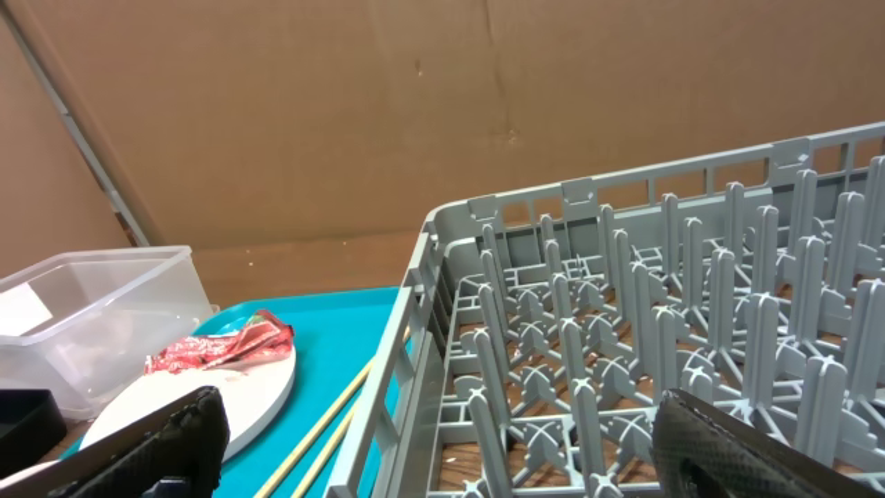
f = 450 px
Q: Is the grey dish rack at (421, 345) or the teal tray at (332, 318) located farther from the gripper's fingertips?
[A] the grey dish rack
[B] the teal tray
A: B
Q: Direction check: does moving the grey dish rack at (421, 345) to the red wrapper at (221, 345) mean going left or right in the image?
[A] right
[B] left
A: B
